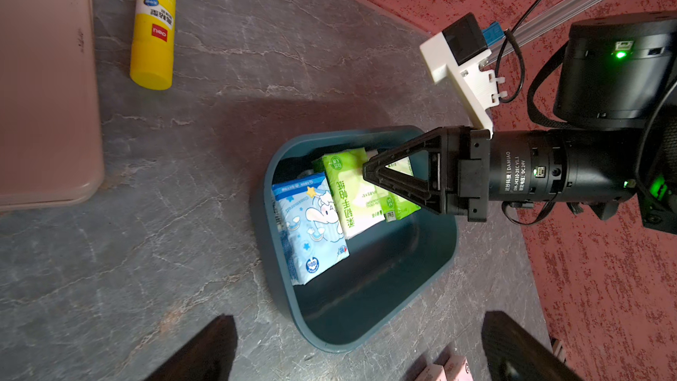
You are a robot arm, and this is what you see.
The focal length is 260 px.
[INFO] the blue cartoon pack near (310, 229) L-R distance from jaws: Left: 1.5 in.
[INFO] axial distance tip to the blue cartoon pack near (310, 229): 4.0 in.
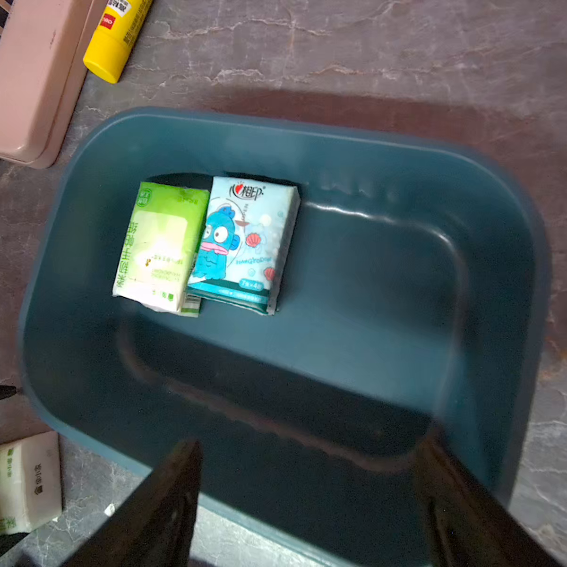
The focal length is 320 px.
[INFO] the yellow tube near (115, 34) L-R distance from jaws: Left: 5.9 in.
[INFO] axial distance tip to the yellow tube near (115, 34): 9.5 in.
